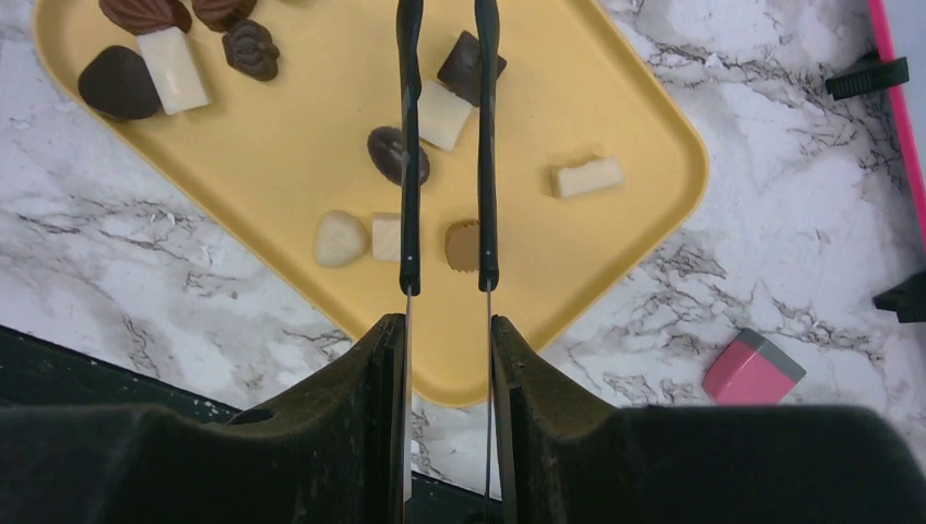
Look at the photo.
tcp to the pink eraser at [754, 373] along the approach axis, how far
Around 5.7 cm.
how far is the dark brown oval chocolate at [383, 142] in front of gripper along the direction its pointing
Around 12.1 cm.
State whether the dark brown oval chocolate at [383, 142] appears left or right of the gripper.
Left.
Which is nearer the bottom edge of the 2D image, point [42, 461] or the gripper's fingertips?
Point [42, 461].
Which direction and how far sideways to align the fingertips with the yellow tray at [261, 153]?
10.5 cm to the left.
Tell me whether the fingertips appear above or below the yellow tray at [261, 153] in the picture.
Below.
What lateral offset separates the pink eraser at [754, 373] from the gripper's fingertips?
18.8 cm to the right.
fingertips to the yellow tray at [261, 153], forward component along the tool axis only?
Around 12.9 cm.
